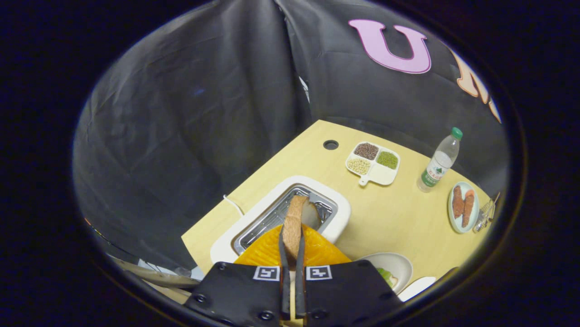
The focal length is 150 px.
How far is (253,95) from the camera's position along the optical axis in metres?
0.523

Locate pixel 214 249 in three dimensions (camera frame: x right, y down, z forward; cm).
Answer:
(-11.0, 12.5, 15.2)

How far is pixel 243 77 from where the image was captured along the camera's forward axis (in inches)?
17.57

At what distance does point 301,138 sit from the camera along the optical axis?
56.2cm

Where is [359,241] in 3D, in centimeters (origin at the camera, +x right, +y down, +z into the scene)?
(14.3, 18.3, 26.8)

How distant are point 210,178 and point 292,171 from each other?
0.411 m

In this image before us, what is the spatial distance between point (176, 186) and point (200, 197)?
0.478 feet

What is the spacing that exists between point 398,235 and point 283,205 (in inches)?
11.21

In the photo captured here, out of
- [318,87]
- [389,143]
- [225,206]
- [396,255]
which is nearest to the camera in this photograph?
[396,255]

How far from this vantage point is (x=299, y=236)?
0.107 meters

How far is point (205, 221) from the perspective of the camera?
36.8 centimetres

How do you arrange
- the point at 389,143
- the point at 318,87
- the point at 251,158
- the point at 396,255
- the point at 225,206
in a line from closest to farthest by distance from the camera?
the point at 396,255 → the point at 225,206 → the point at 389,143 → the point at 318,87 → the point at 251,158

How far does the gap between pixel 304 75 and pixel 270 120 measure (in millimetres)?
288

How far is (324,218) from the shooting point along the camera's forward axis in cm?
17.4

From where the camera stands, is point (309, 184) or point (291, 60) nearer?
point (309, 184)

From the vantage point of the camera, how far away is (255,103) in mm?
551

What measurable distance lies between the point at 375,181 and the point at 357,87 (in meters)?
0.412

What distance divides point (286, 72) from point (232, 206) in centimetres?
62.1

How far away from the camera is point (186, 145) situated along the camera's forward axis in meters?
0.463

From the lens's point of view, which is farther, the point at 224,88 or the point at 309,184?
the point at 224,88

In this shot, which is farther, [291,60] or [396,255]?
[291,60]

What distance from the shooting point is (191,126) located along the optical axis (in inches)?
17.33

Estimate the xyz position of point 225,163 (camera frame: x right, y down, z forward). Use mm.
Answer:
(-310, -31, 617)
